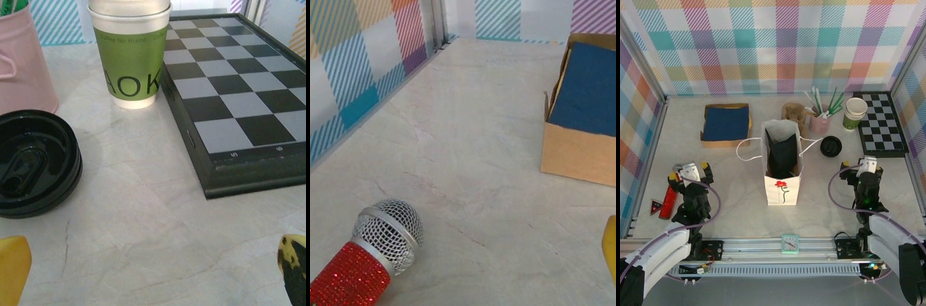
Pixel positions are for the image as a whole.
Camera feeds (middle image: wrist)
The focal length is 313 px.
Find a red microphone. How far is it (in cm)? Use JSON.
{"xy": [365, 258], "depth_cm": 19.0}
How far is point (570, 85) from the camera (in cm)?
34.5
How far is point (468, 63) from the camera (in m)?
0.497
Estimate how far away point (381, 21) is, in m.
0.501
